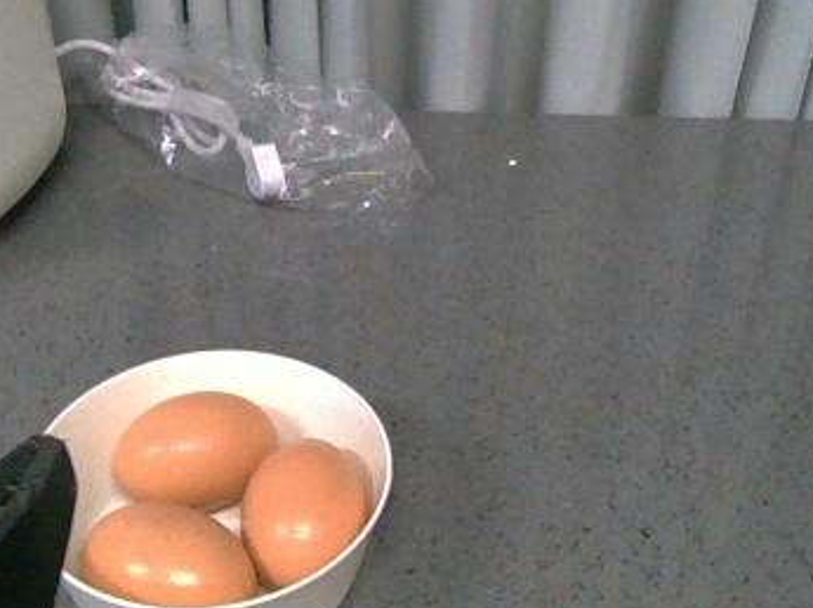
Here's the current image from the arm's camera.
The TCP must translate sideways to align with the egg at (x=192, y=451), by 6.5 centimetres to the left.
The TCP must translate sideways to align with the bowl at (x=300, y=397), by 3.0 centimetres to the left.
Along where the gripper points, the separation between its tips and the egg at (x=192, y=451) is 16.9 centimetres.
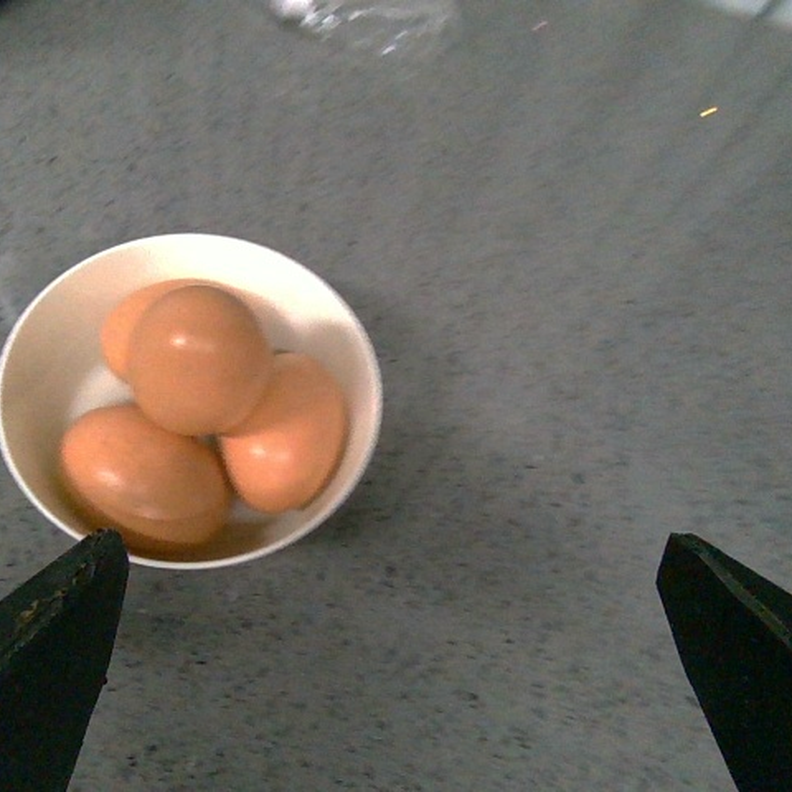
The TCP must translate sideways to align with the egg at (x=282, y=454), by 2.3 centimetres to the left.
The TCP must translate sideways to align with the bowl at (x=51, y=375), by 10.1 centimetres to the left.
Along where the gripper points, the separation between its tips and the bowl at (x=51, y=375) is 11.8 centimetres.
